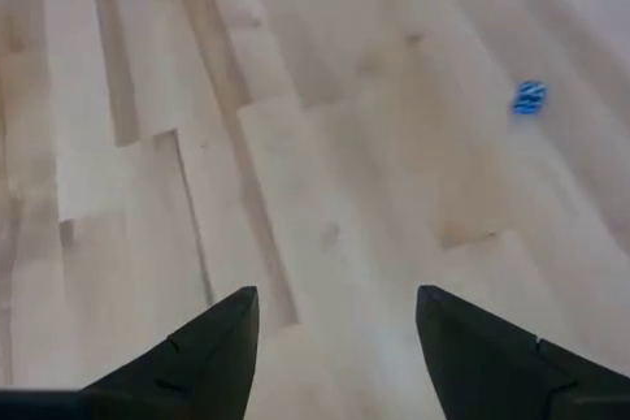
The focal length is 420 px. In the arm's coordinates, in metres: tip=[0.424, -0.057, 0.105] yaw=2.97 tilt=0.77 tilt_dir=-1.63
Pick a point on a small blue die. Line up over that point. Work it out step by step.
Small blue die: at (530, 95)
Where the gripper would land: (348, 357)
Error right in the image ~ 0.120 m
Error up in the image ~ 0.152 m
Image right, in the arm's axes = (cos(yaw), sin(yaw)) = (cos(2.97), sin(2.97)) = (-0.985, 0.171)
Image up, in the arm's axes = (-sin(yaw), cos(yaw)) = (-0.171, -0.985)
Move = error right * image right + error up * image up = 0.120 * (-0.985, 0.171) + 0.152 * (-0.171, -0.985) = (-0.144, -0.129) m
Target = tip + move = (0.424, -0.057) + (-0.144, -0.129) = (0.280, -0.186) m
Distance to move = sqrt((-0.144)**2 + (-0.129)**2) = 0.193 m
Lined up before the move (within 0.02 m)? 0.193 >= 0.02, so no
